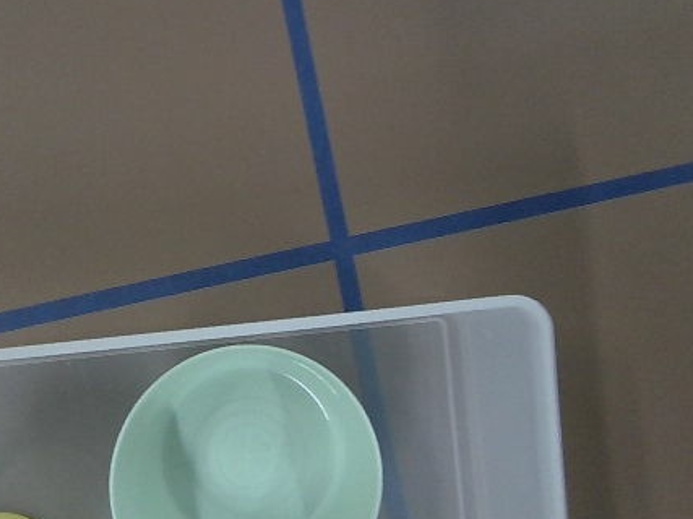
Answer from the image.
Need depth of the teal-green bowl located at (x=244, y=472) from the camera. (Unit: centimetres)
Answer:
about 37.9 centimetres
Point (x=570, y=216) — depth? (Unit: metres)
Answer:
about 0.399 metres
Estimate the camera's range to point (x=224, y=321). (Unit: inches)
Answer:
about 14.9 inches
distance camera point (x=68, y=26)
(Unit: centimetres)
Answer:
about 36.7 centimetres
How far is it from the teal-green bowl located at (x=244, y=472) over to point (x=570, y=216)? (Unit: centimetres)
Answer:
about 21.1 centimetres
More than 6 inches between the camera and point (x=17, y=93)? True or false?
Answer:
true
